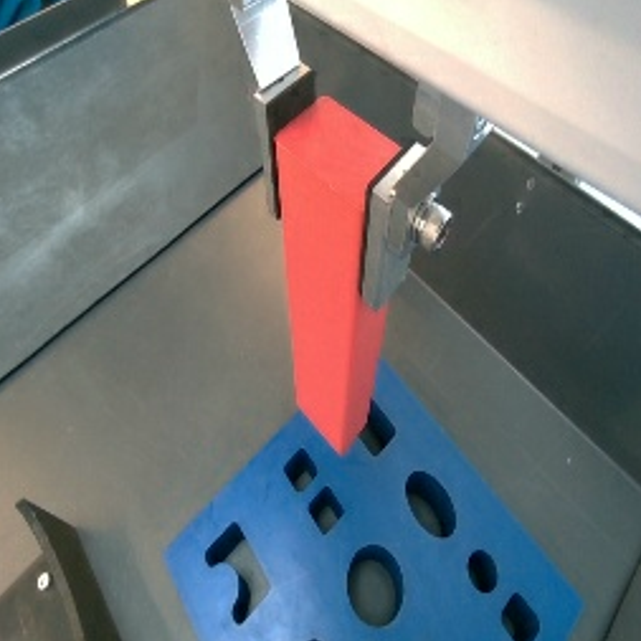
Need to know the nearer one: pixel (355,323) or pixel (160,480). Should be pixel (355,323).
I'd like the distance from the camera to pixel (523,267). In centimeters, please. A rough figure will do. That's 37 cm.
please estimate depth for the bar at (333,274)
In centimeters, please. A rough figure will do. I'd estimate 14 cm.
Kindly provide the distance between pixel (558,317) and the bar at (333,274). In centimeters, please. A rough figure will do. roughly 31 cm
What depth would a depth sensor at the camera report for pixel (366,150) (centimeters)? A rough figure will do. Roughly 13 cm from the viewpoint.
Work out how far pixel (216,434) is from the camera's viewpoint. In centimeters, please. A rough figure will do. Its depth is about 40 cm.
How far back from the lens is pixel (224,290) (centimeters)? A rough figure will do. 48 cm from the camera.
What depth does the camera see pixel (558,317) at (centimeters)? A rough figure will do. About 36 cm from the camera.
